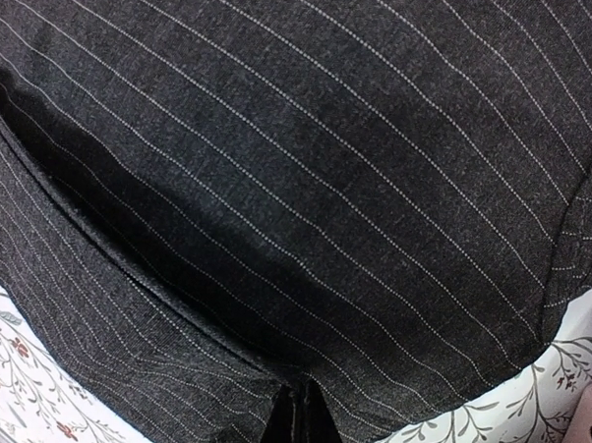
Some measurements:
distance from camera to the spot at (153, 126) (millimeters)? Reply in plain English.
The z-distance from the camera to the spot at (153, 126) is 90 mm.
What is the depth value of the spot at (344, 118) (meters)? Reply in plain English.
The camera sees the spot at (344, 118) at a depth of 0.083 m.
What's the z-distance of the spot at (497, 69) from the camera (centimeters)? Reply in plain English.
The depth of the spot at (497, 69) is 7.2 cm.
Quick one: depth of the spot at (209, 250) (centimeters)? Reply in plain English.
In camera coordinates, the spot at (209, 250) has a depth of 9.9 cm.
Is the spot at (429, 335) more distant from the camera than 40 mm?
Yep
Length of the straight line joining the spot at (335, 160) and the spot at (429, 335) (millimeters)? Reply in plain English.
The segment joining the spot at (335, 160) and the spot at (429, 335) has a length of 62 mm.
